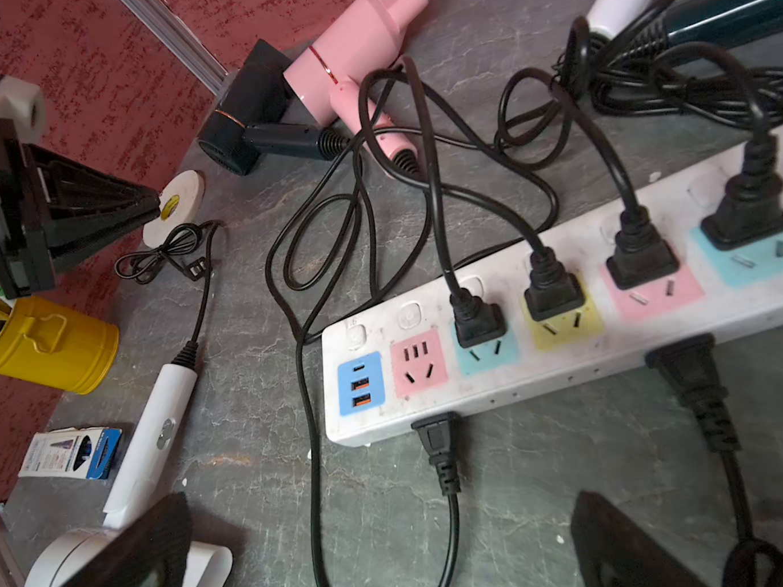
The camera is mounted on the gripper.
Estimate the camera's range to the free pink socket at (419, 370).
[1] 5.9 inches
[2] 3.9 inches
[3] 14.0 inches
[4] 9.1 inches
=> [4] 9.1 inches
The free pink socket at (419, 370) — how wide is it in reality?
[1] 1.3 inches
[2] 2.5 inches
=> [1] 1.3 inches
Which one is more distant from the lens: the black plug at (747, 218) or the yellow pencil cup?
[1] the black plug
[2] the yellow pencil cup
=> [2] the yellow pencil cup
